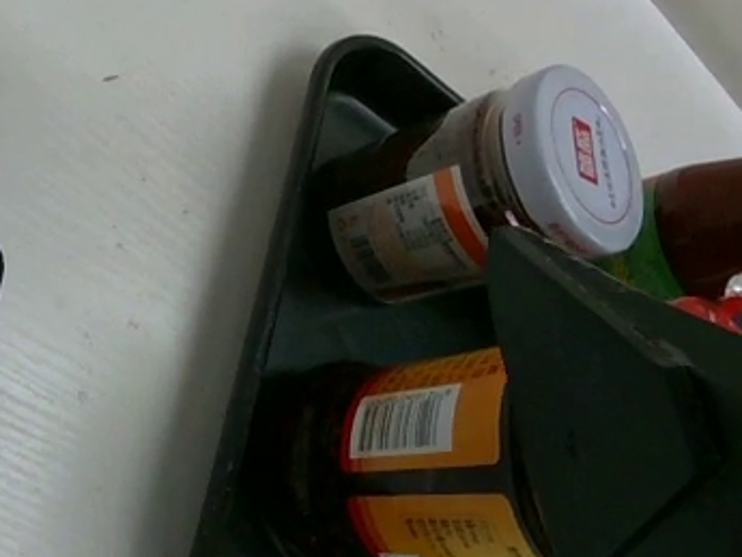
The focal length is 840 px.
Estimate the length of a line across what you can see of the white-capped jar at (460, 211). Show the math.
Physical size ≈ 10.6 cm
Opposite edges: (340, 262), (629, 140)
Size in the image = √((629 - 340)² + (262 - 140)²) = 314 px
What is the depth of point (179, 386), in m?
0.252
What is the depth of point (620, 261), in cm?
31.6
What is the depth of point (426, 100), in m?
0.349
